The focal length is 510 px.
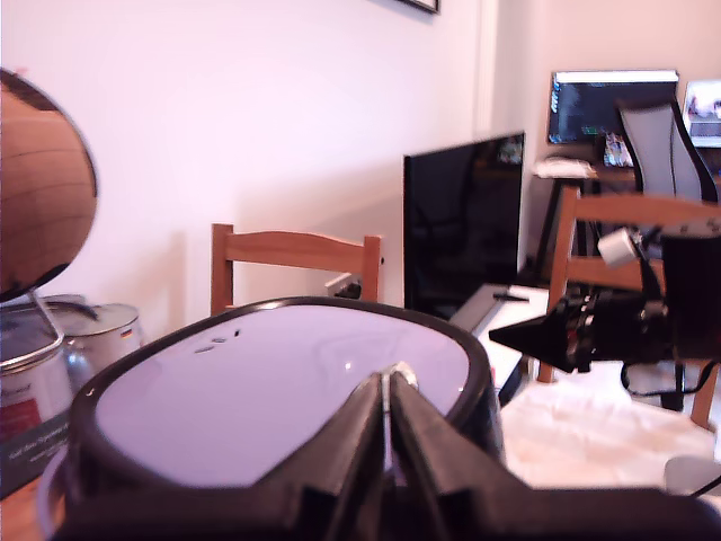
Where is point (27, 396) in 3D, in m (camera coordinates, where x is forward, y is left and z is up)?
(0.539, 0.355, -0.135)

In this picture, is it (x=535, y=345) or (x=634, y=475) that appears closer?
(x=535, y=345)

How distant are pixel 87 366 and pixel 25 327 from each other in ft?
0.270

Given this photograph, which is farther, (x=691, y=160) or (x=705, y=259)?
(x=691, y=160)

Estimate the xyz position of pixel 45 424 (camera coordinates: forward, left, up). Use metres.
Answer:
(0.551, 0.344, -0.168)

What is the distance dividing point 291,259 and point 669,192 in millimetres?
1316

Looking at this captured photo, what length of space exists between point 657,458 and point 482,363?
0.786 meters

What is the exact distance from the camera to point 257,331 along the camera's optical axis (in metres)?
0.358

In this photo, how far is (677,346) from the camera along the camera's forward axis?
1.393ft

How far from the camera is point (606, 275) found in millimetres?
1020

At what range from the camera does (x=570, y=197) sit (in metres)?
1.056

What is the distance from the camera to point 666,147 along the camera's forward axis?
61.43 inches

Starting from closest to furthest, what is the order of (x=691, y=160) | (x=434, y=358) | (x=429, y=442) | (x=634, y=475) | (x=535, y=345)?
(x=429, y=442), (x=434, y=358), (x=535, y=345), (x=634, y=475), (x=691, y=160)

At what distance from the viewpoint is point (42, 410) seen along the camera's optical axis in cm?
55.1

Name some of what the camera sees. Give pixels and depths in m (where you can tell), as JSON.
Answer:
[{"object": "dark flat screen", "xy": [465, 221]}, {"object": "wooden chair", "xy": [296, 257], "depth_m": 0.896}, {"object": "metal tin", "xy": [97, 330]}, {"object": "brown globe", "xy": [39, 186]}]

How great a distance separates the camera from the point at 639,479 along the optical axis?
0.836 metres

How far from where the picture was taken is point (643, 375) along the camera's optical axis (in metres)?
0.449

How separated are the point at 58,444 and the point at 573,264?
95.1cm
